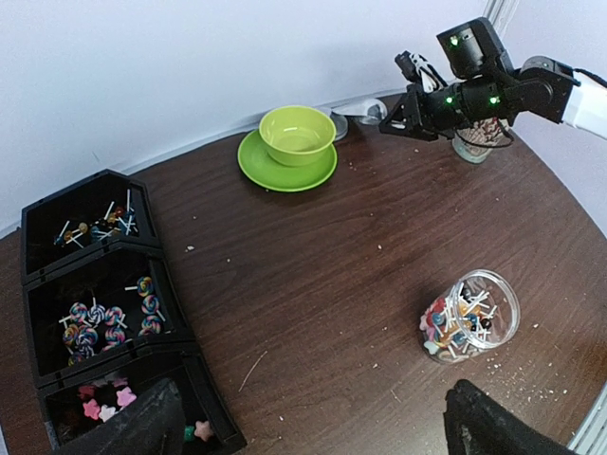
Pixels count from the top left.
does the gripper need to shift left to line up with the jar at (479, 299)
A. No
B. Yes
A. No
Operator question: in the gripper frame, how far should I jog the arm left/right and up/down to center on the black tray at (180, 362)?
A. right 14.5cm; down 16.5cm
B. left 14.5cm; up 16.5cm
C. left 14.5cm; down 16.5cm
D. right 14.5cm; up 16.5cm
C. left 14.5cm; down 16.5cm
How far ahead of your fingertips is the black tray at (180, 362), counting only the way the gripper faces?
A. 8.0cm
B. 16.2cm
B. 16.2cm
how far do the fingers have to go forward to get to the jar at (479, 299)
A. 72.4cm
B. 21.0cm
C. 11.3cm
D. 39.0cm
B. 21.0cm
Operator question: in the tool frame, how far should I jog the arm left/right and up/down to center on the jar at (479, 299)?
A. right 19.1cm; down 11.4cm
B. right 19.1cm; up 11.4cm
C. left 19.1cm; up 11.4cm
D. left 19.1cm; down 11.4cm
A. right 19.1cm; down 11.4cm
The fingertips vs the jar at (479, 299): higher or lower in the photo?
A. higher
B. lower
B. lower
